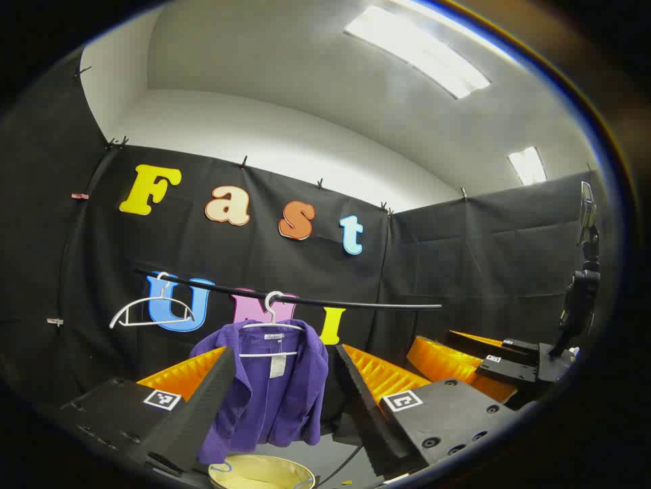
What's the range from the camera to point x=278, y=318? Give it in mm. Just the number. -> 1050
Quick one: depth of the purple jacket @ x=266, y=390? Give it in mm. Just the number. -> 484
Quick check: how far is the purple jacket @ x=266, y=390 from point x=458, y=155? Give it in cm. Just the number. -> 284.8
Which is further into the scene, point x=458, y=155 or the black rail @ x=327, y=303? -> point x=458, y=155
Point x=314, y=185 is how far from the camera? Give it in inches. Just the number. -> 53.4
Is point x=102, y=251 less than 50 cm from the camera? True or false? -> false
